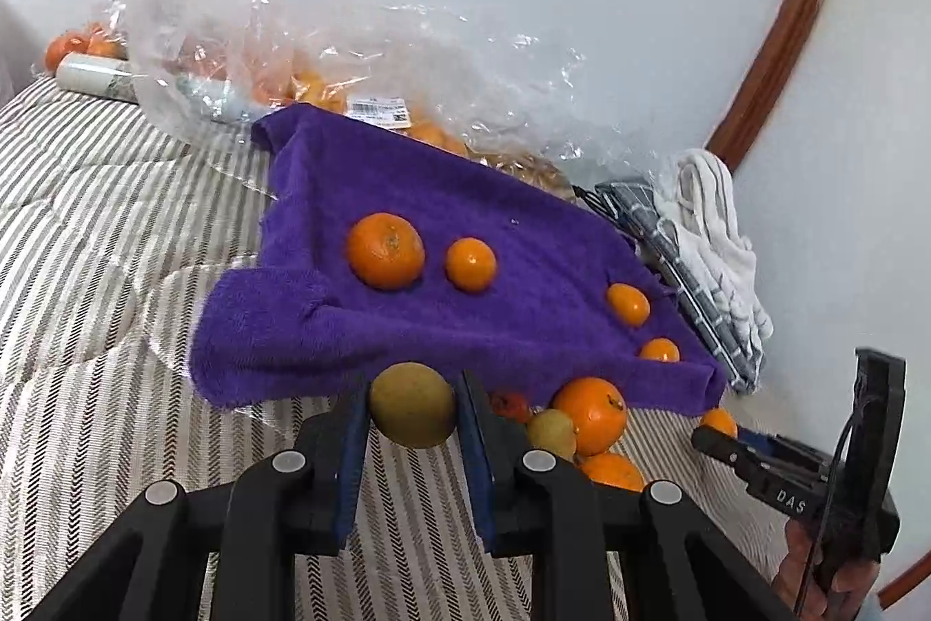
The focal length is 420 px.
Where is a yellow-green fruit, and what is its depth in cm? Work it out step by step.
Pixel: (412, 402)
Endpoints: (412, 362), (412, 448)
Span in the image = 448 - 362 = 86 px
True span ≈ 2.3 cm
Depth = focal length · true span / span in the image = 420 · 2.3 / 86 = 11.2 cm
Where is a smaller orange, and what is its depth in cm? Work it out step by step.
Pixel: (470, 259)
Endpoints: (471, 238), (471, 292)
Span in the image = 292 - 238 = 54 px
True span ≈ 3.2 cm
Depth = focal length · true span / span in the image = 420 · 3.2 / 54 = 24.9 cm
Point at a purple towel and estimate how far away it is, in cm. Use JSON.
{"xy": [293, 324], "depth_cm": 13.8}
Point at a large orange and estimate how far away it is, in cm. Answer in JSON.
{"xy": [592, 402], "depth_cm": 18.8}
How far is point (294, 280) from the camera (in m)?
0.146
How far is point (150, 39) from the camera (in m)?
0.241
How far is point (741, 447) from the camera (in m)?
0.191
